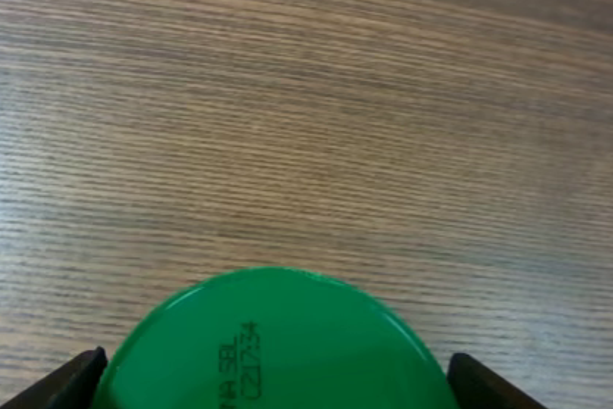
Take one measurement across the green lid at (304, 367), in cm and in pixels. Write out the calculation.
True size ~ 5.5 cm
Opposite edges: (109, 367), (438, 367)
Size in the image = 438 - 109 = 329 px
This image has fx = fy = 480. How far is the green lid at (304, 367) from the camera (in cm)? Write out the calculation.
Distance = focal length * true size / size in the image = 480 * 5.5 / 329 = 8.0 cm
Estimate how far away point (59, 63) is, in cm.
16.9
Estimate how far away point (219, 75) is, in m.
0.17
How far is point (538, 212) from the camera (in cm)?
18.4
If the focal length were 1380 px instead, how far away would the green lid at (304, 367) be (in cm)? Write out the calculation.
Distance = focal length * true size / size in the image = 1380 * 5.5 / 329 = 23.1 cm
